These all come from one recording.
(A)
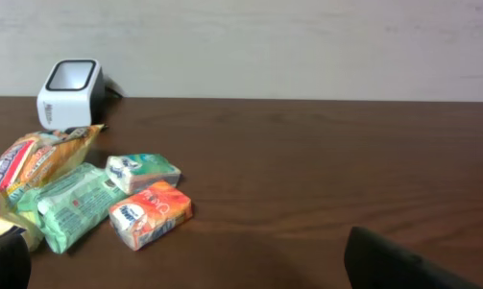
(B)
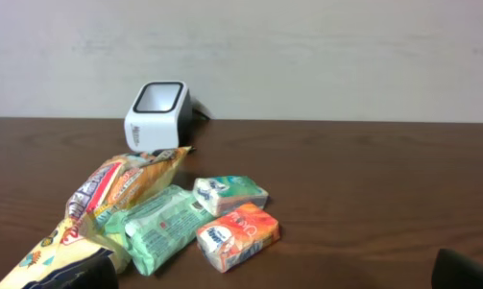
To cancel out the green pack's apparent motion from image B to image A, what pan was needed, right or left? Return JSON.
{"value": "left"}

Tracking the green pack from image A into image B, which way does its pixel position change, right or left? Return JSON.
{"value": "right"}

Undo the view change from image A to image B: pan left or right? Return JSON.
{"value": "right"}

